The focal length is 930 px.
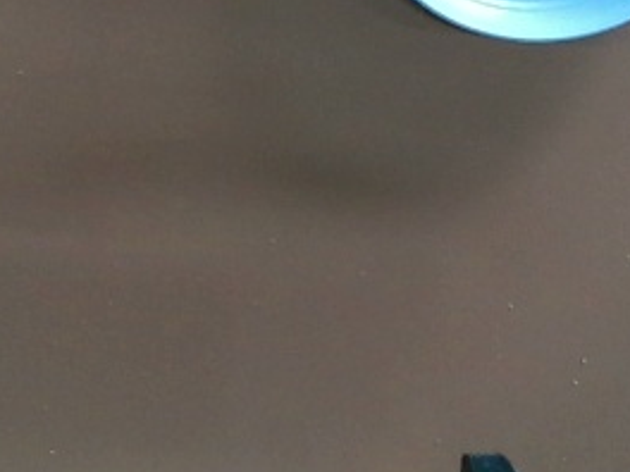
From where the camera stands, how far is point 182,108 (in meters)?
0.51

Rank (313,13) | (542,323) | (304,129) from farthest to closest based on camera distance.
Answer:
(542,323), (304,129), (313,13)

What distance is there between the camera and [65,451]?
617 mm

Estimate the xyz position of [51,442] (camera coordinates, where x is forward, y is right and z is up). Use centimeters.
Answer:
(61.3, -17.3, -13.4)

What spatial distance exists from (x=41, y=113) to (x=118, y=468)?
0.824 feet

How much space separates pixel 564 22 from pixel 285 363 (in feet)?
0.87

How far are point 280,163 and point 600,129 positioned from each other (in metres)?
0.18

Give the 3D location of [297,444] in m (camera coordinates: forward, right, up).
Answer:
(0.615, -0.013, -0.133)

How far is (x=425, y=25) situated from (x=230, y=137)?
124 mm

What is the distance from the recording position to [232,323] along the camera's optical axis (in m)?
0.57

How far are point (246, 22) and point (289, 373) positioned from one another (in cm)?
22.5

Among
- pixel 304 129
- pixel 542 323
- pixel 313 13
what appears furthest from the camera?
pixel 542 323

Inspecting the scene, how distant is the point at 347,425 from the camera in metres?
0.61

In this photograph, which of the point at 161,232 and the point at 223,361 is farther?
the point at 223,361

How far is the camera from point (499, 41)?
1.618 ft

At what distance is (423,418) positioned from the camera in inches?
23.91

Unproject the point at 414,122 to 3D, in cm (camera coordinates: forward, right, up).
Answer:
(51.4, 5.4, 6.3)

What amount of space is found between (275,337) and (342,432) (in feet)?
0.27

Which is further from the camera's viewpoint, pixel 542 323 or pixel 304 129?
pixel 542 323

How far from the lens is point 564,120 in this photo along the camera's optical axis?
1.689 feet

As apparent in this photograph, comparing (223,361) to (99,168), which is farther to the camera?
(223,361)

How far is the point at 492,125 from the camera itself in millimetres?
515

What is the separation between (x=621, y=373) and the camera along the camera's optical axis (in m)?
0.59
